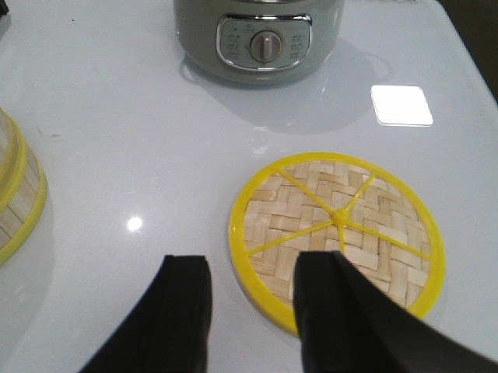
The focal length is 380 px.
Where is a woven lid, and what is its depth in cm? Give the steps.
Pixel: (312, 201)
Endpoints: (231, 252), (435, 225)
Apparent size = sqrt((435 - 231)^2 + (252 - 225)^2) = 206 px
Actual size ≈ 21.9 cm
Distance from the camera = focal length * actual size / apparent size = 380 * 21.9 / 206 = 40.4 cm
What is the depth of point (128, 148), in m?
0.48
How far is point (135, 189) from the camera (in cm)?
44.3
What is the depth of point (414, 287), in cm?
36.3
